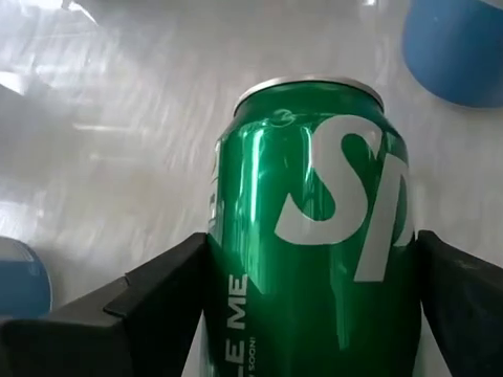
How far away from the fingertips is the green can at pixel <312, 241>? Approx. 2.9 cm
